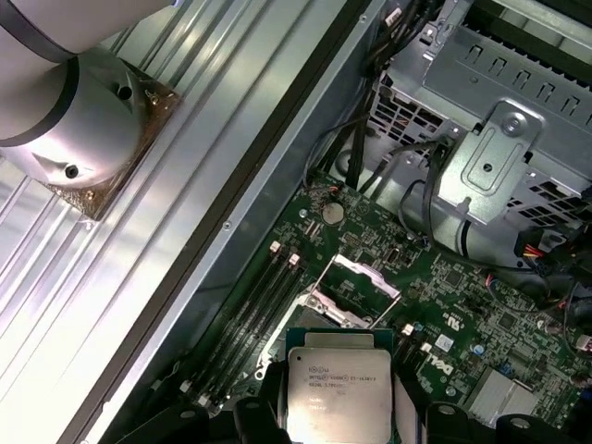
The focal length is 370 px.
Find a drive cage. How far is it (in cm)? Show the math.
Position in the image: (499, 149)
Edge pixels: (468, 197), (524, 106)
Span in pixels = √((524 - 468)² + (197 - 106)²) = 107 px
True span ≈ 7.7 cm
Distance from the camera = focal length · true span / span in pixels = 370 · 7.7 / 107 = 26.6 cm
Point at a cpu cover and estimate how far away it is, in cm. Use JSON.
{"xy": [356, 288], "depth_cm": 33.4}
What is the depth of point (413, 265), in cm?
33.2
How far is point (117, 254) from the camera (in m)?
0.378
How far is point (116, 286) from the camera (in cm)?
37.4
